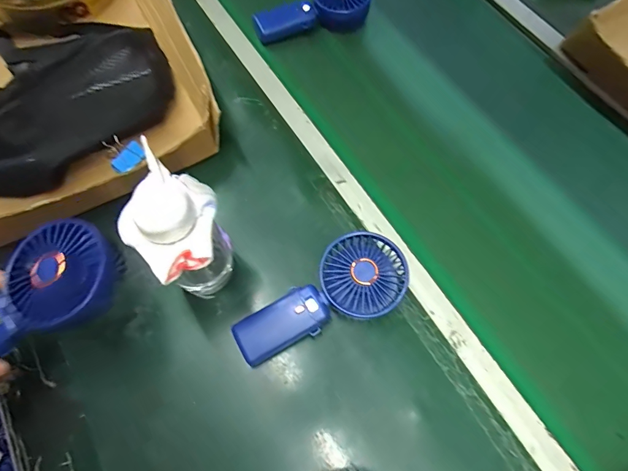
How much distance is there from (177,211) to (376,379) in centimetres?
25.5

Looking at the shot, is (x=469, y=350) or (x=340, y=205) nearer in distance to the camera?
(x=469, y=350)

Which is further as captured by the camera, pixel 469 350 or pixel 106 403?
pixel 469 350

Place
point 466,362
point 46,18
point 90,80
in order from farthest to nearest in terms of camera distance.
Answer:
1. point 46,18
2. point 90,80
3. point 466,362

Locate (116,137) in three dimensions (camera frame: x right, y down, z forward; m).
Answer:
(-0.229, -0.114, 0.430)

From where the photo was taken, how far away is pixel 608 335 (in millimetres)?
452

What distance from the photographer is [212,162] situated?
470 millimetres

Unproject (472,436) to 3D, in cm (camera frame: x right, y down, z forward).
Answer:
(15.0, 19.1, 35.0)

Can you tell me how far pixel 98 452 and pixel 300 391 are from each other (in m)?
0.192

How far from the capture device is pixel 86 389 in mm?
358

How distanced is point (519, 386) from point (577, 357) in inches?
3.04

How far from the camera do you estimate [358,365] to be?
0.382 metres

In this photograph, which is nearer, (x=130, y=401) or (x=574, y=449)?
(x=130, y=401)

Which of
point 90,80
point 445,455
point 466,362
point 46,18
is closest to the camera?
point 445,455

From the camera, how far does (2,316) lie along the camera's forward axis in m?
0.295

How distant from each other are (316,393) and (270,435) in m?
0.058

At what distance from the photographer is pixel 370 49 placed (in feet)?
2.126

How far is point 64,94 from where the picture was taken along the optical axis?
416 mm

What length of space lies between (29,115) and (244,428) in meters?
0.389

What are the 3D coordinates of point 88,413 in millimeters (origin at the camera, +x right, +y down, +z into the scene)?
(-213, 168, 351)

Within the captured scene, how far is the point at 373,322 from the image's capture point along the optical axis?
0.398m

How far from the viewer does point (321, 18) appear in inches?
22.79

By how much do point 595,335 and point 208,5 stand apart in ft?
2.400
